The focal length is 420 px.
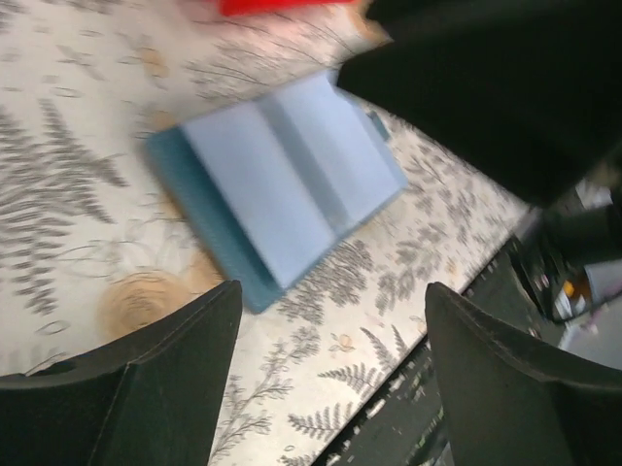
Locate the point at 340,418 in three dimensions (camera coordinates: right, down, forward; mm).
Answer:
(18, 108, 240)

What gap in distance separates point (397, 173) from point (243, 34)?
5.29 inches

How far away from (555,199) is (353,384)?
17.3cm

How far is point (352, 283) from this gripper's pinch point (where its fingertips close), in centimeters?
12.1

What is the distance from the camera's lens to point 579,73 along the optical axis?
0.336 feet

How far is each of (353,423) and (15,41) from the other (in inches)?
10.05

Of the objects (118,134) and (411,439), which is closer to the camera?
(118,134)

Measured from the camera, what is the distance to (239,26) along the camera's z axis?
0.871 ft

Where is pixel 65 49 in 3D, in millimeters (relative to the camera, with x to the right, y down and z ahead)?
(-114, -86, 203)

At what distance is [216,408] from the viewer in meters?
0.12

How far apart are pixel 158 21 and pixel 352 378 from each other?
0.758ft

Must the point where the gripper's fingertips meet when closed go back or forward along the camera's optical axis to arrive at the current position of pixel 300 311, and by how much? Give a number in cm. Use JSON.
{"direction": "forward", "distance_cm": 9.3}

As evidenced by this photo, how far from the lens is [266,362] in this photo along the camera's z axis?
0.22 metres

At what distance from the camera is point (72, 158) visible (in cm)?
19.3

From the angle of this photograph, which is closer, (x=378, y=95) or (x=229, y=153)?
(x=378, y=95)

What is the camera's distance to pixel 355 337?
0.26 m

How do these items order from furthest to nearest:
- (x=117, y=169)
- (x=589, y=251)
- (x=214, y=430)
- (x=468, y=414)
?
(x=589, y=251) → (x=117, y=169) → (x=214, y=430) → (x=468, y=414)

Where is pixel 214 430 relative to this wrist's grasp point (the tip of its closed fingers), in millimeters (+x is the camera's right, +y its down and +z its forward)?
(-36, 37, -27)

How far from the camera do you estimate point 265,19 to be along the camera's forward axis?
280 mm

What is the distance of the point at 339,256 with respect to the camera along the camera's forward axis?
268mm

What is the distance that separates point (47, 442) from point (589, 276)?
0.57m

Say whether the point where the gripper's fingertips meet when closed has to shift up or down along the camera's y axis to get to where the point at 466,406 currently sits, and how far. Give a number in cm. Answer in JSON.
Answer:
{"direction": "down", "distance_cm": 2.3}

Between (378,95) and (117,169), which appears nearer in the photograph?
(378,95)

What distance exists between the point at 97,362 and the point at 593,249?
453mm

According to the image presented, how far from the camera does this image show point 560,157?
116 millimetres

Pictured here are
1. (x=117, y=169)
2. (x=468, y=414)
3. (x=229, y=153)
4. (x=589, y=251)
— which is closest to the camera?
(x=468, y=414)

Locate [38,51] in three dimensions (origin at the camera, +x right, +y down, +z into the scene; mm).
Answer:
(-122, -81, 196)
